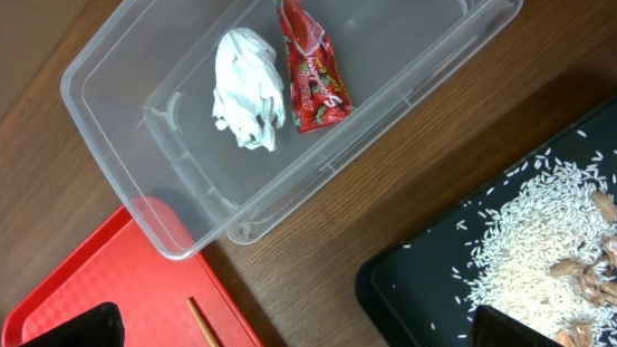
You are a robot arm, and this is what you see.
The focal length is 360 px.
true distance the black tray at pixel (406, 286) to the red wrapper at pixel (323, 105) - 168 mm
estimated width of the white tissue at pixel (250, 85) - 60 mm
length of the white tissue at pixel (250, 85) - 101 mm
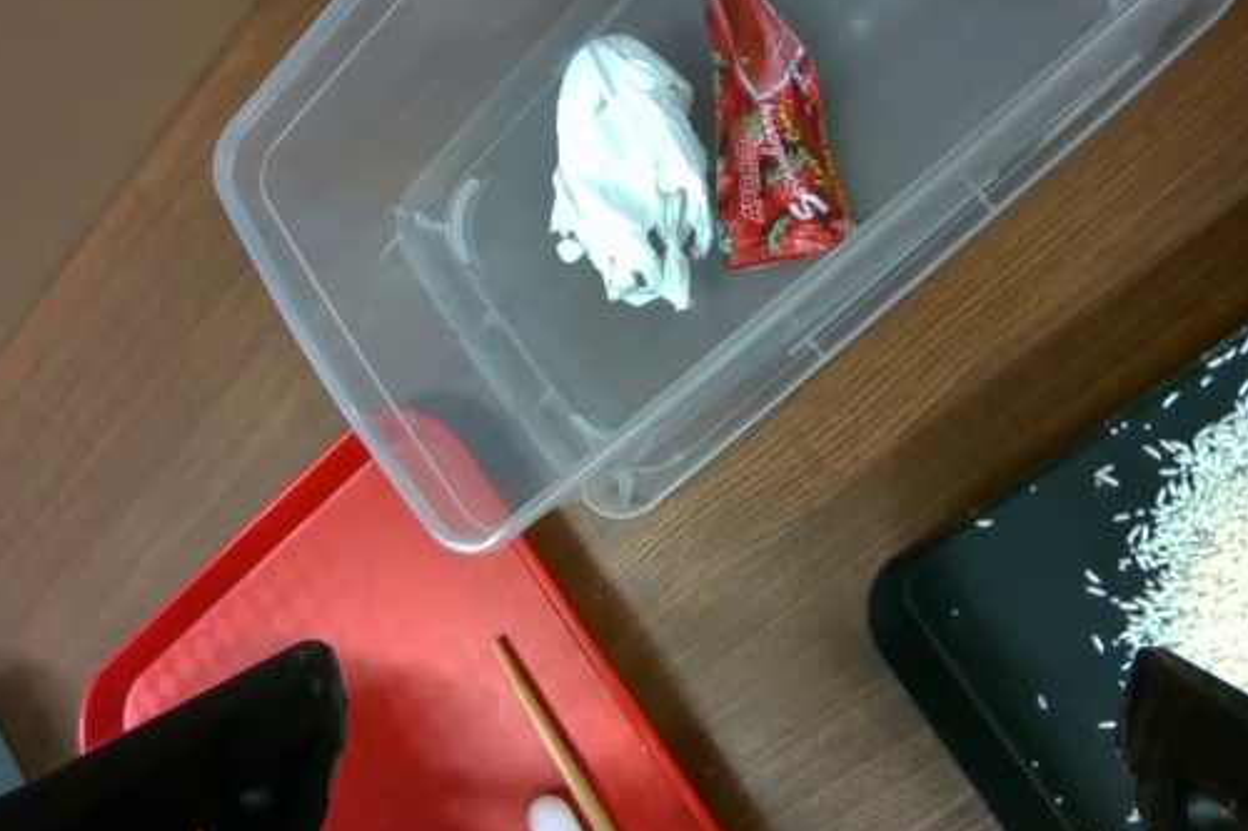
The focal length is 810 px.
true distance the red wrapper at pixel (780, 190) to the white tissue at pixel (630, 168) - 61 mm
